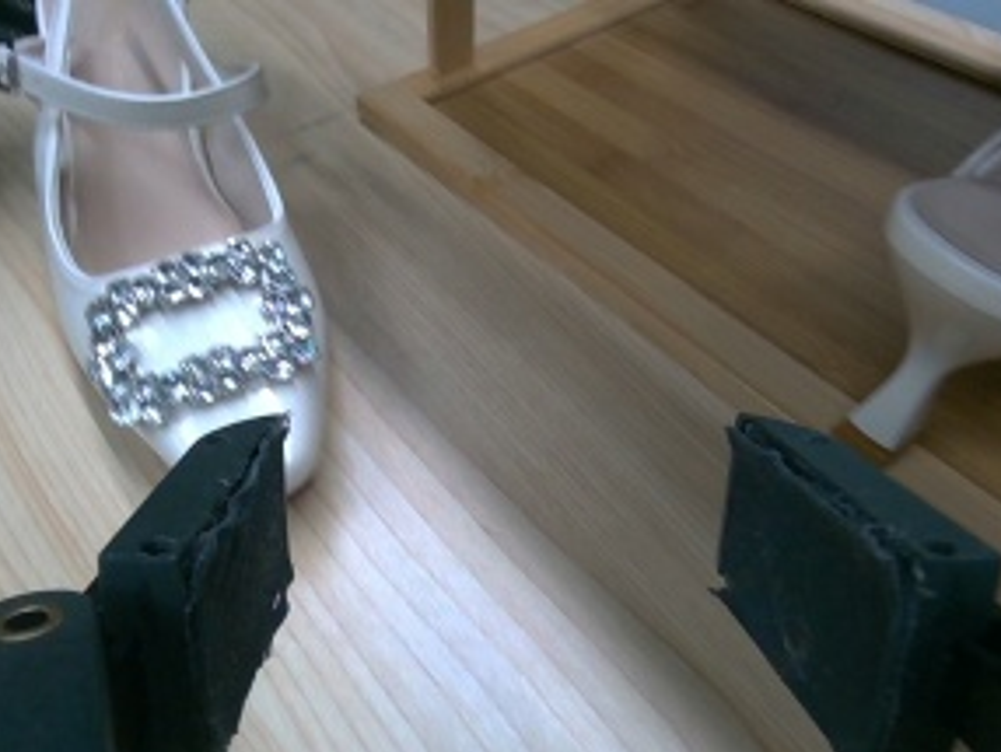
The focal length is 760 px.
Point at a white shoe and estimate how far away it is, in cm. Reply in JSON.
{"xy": [187, 288], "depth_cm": 20.3}
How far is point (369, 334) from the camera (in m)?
0.247
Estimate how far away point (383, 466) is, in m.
0.215
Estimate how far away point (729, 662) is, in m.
0.177
